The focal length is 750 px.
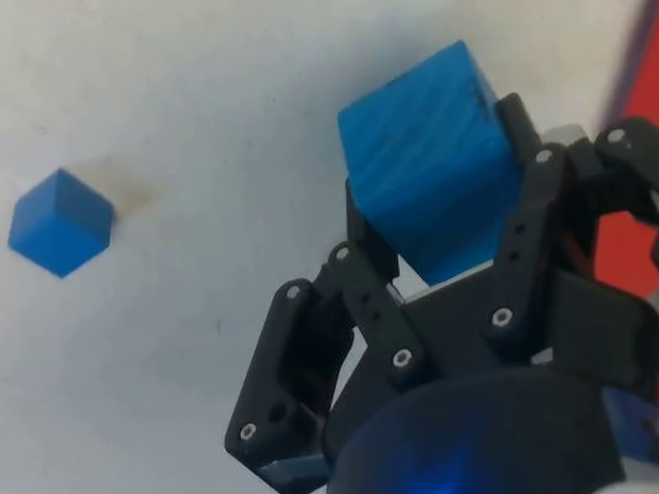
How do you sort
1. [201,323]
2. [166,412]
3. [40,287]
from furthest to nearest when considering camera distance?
[166,412], [201,323], [40,287]

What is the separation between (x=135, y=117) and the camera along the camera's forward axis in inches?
12.23

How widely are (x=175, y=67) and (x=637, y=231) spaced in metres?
0.238

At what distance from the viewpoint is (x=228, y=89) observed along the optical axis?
30.5 centimetres

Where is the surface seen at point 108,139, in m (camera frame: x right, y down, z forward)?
(-0.092, -0.045, 0.317)

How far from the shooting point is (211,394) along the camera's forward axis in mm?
453

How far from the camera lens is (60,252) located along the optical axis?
31.9cm

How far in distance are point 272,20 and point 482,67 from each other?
87 mm

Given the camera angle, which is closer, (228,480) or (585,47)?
(585,47)

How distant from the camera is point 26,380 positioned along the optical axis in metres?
0.426

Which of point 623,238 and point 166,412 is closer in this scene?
point 623,238

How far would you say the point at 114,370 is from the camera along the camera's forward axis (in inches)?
16.83

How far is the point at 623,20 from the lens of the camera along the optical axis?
298mm

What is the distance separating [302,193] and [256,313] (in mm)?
88

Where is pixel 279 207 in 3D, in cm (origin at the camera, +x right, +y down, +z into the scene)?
(-2.3, -1.8, 35.2)

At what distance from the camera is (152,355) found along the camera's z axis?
1.380ft

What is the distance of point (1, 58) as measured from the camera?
0.944 ft

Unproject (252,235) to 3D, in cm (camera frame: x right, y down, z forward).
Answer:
(-3.7, -0.6, 36.3)

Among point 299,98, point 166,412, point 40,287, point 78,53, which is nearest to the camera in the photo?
point 78,53

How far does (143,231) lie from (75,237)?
0.044m

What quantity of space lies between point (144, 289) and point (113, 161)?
0.269 ft

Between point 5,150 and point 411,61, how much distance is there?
170 mm

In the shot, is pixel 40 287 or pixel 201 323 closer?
pixel 40 287
